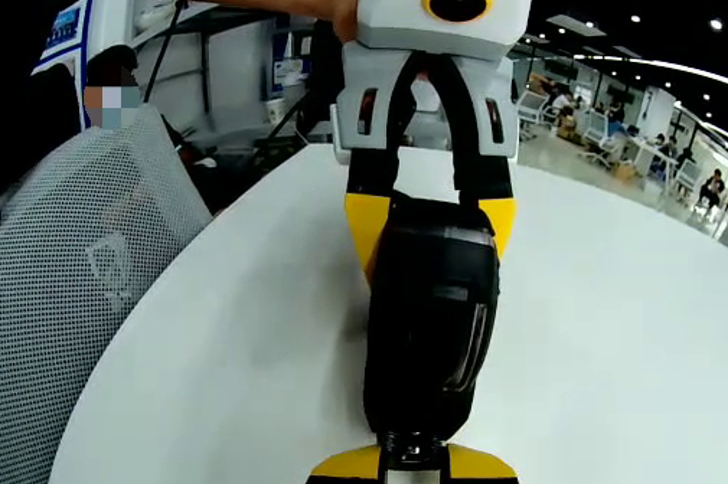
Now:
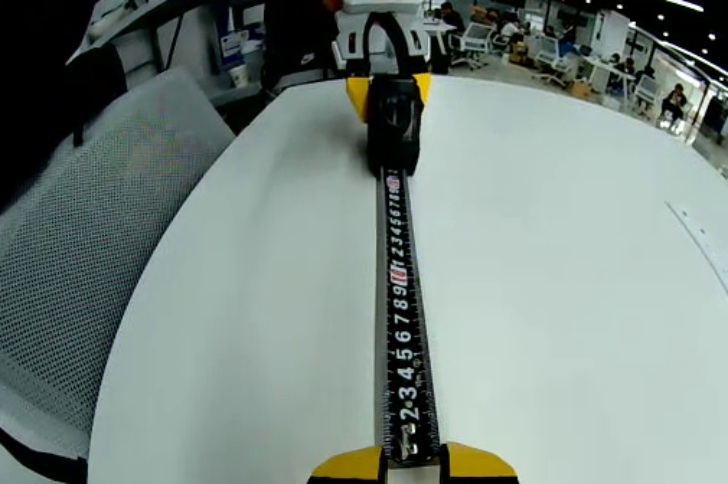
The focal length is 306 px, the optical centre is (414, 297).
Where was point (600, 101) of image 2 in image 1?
[643, 187]
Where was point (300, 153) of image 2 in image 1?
[267, 309]
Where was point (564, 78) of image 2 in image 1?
[609, 159]
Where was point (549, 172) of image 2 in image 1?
[654, 401]
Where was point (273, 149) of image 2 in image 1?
[235, 278]
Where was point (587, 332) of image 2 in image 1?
out of view
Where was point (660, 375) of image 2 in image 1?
out of view
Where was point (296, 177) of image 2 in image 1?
[243, 382]
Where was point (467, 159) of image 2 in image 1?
[546, 385]
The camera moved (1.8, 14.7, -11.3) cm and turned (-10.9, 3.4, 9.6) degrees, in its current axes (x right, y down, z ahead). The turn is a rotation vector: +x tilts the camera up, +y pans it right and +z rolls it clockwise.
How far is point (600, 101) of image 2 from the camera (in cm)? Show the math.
In image 1: (643, 187)
Lens distortion: too large to triangulate
Depth ≈ 307.2 cm
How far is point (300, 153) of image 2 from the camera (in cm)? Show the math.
In image 1: (267, 309)
Lens distortion: too large to triangulate
Depth ≈ 28.9 cm
